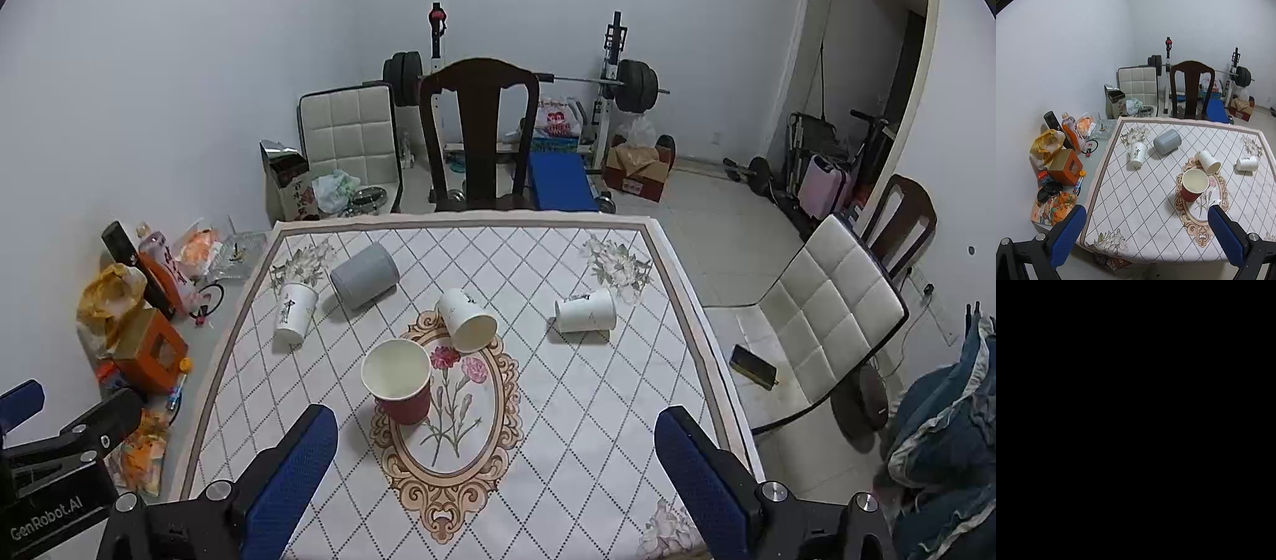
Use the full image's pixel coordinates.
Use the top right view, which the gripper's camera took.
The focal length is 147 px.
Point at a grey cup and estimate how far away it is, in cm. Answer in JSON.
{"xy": [1166, 142], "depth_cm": 61.5}
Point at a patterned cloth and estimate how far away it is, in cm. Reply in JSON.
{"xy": [1145, 216], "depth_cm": 50.1}
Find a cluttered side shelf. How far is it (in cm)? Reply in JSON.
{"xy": [1095, 163], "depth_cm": 67.2}
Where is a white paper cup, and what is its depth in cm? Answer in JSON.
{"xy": [1209, 162], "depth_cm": 54.5}
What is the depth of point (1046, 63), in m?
0.466
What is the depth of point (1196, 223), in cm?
46.6
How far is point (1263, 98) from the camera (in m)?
1.971
